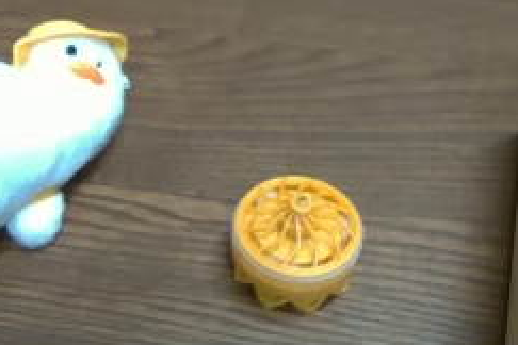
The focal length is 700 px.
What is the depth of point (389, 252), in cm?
29.8
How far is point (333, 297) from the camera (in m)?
0.277
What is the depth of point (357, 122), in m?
0.360
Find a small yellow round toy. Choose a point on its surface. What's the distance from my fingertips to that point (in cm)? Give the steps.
Where the fingertips would meet: pixel (289, 317), depth ≈ 9.5 cm
Small yellow round toy: pixel (297, 220), depth ≈ 27.5 cm
Forward = object depth − fingertip depth = 27.5 − 9.5 = 18.0 cm
Right of the fingertips ≈ 0.1 cm
Down from the fingertips ≈ 2.5 cm
Distance = √(forward² + right² + down²) = √(18.0² + 0.1² + 2.5²) = 18.2 cm
